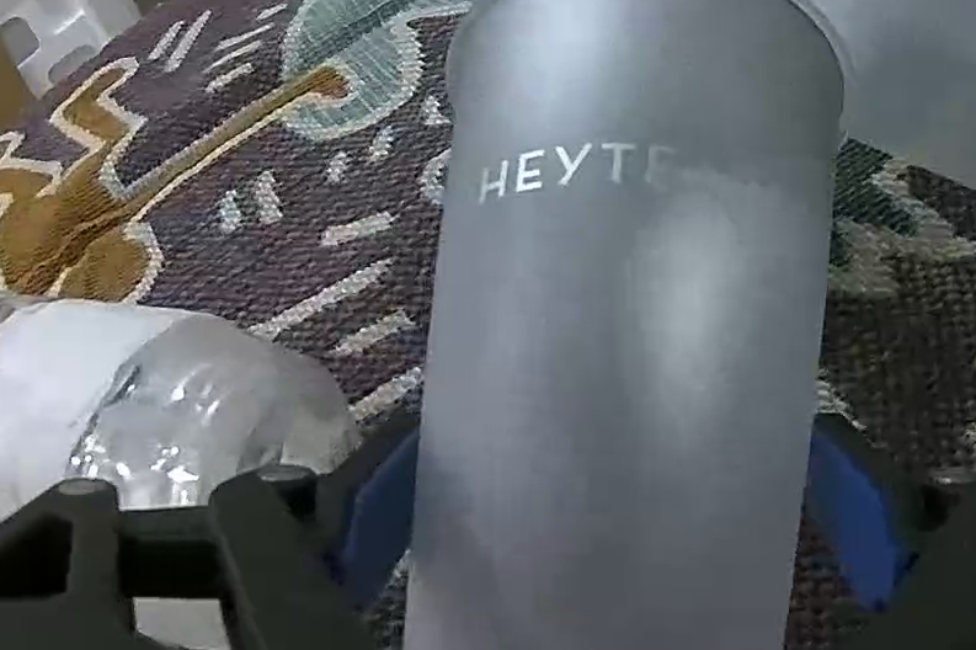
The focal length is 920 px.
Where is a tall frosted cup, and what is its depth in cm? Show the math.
Location: (634, 228)
Endpoints: (432, 322), (818, 351)
Span in pixels = sqrt((818 - 432)^2 + (351 - 322)^2) = 387 px
Real span: about 5.6 cm
Distance from the camera = focal length * real span / span in pixels = 920 * 5.6 / 387 = 13.3 cm
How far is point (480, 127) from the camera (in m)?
0.141
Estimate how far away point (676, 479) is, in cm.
11.5
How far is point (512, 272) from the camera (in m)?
0.127
